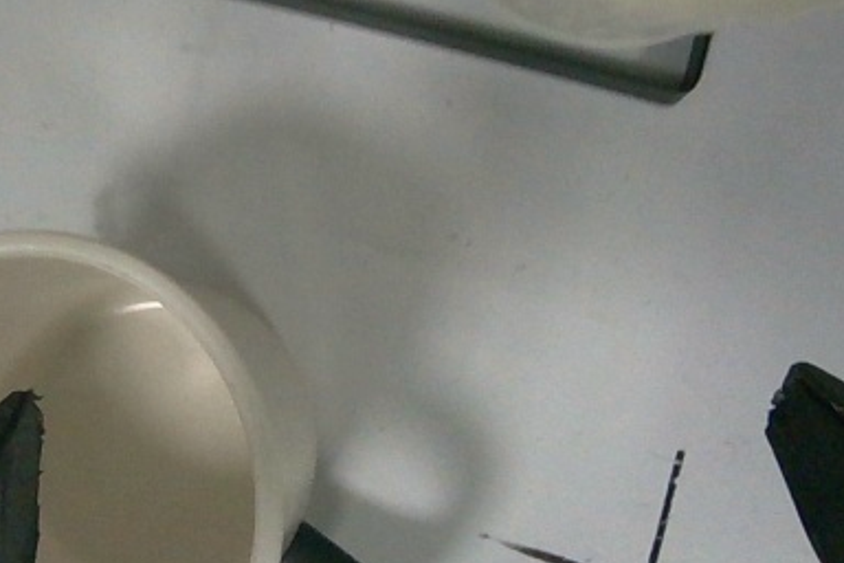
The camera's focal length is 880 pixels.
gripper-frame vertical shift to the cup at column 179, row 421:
down: 9.8 cm
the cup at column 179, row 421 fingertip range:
14.3 cm
